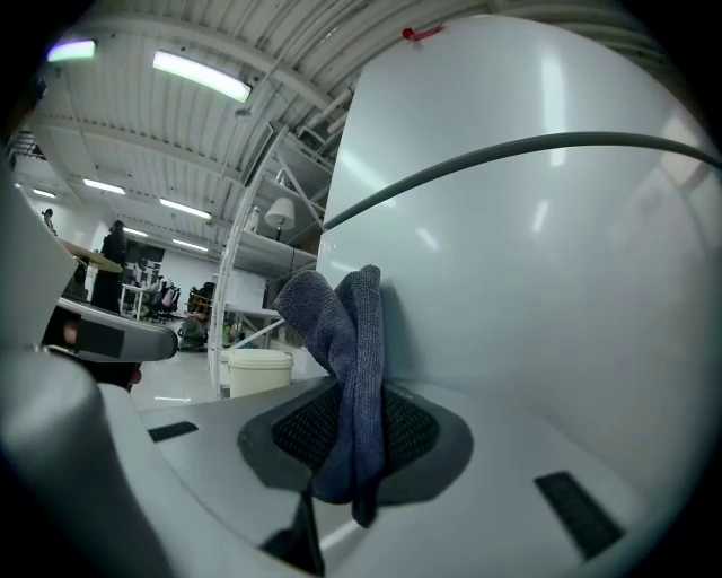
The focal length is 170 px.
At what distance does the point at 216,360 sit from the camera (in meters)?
0.663

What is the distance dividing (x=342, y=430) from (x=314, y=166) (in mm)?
1686

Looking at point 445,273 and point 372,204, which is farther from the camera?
point 372,204

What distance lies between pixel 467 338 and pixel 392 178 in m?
0.144

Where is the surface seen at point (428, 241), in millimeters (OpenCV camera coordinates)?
(45, -35, 107)

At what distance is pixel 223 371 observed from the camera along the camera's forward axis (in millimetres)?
687

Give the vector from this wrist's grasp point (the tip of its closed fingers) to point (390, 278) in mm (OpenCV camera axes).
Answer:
(29, -63, 16)

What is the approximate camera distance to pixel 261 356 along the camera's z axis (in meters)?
0.626

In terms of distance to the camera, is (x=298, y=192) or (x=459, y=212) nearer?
(x=459, y=212)

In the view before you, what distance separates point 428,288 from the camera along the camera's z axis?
4.05 inches

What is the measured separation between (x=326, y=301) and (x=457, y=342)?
0.083 meters

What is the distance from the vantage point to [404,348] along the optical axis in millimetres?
106

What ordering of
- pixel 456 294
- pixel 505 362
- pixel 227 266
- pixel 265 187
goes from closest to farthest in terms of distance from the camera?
pixel 505 362 → pixel 456 294 → pixel 227 266 → pixel 265 187

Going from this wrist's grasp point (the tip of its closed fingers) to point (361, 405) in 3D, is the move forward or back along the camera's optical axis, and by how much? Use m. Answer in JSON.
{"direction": "back", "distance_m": 0.023}

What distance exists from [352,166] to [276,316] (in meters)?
0.984

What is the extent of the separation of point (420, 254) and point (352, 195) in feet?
0.381

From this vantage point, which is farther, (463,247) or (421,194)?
(421,194)

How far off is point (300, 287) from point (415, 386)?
0.328ft

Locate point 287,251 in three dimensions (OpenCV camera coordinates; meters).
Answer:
(-0.470, -0.266, 1.029)

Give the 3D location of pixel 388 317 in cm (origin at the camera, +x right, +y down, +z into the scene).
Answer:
(2.0, 1.8, 11.8)

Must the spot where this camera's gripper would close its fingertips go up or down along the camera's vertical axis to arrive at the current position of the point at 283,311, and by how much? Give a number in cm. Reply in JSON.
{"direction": "up", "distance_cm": 4.0}

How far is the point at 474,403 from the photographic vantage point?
7.2 centimetres

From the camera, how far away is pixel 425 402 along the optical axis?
70 millimetres

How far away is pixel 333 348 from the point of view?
4.01 inches

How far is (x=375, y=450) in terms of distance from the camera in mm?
75

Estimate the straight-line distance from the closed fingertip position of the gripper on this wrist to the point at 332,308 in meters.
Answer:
0.044

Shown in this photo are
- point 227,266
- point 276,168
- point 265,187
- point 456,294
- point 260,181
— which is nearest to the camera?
point 456,294
